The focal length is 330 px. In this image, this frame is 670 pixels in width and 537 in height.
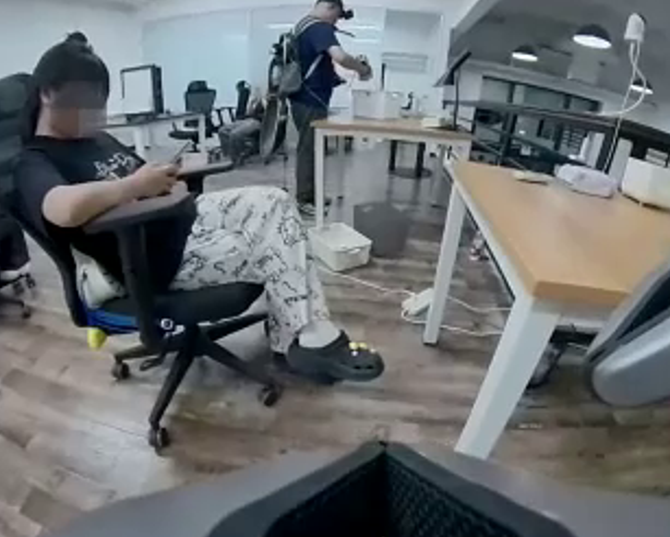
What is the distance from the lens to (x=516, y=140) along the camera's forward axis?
203.3 cm

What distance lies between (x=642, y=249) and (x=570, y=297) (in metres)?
0.291

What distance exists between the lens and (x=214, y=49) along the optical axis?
4.713 metres

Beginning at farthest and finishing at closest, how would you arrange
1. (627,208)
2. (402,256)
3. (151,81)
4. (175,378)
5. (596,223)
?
(151,81)
(402,256)
(175,378)
(627,208)
(596,223)

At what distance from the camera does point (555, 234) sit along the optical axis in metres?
0.471

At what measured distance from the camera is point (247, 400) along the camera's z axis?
42.10 inches

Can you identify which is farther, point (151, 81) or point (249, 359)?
point (151, 81)

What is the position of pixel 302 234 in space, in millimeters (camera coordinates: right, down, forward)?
(-85, -88, 853)

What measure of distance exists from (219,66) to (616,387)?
6.104m

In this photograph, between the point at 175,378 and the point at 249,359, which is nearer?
the point at 175,378

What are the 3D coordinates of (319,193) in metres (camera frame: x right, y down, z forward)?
(-0.102, -0.486, 2.106)

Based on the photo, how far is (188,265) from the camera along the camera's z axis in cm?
83.8

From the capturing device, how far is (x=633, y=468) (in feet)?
2.330

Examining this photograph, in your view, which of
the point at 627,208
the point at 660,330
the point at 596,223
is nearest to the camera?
the point at 660,330

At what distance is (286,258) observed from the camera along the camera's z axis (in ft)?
2.708

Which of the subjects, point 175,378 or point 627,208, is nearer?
point 627,208

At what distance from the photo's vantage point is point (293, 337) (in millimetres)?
864

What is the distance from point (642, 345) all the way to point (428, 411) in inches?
41.00

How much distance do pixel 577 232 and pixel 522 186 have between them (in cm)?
31.7

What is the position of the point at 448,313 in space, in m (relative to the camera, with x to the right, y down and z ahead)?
(0.536, 0.213, 1.486)

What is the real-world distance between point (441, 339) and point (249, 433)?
84.3 cm

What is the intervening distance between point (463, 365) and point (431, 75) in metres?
5.160

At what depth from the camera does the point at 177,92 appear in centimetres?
499.2
